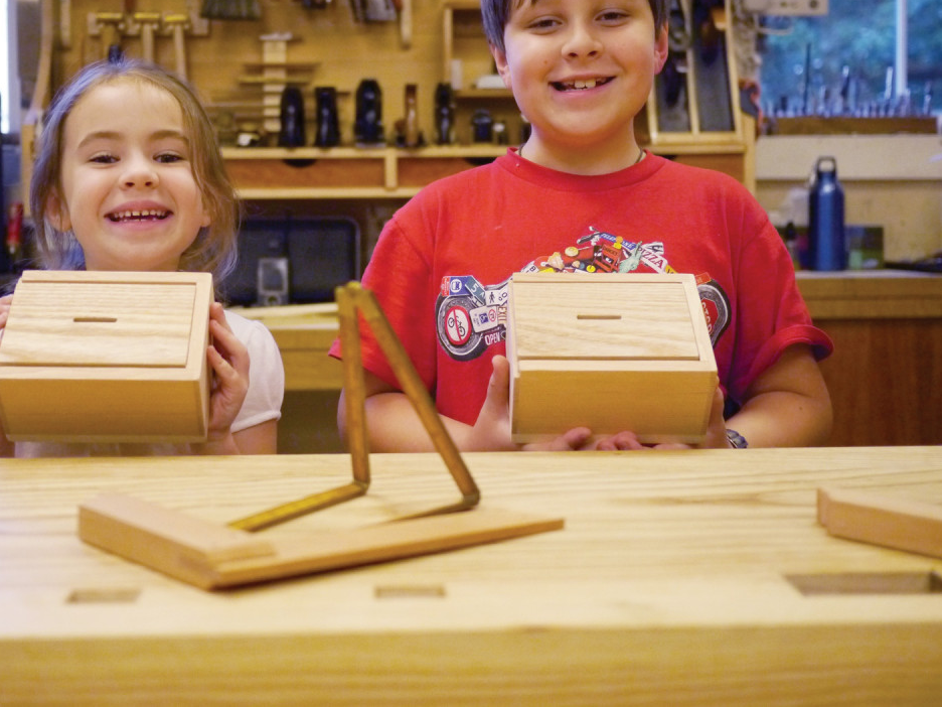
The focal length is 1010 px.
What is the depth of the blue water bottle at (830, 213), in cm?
315.4
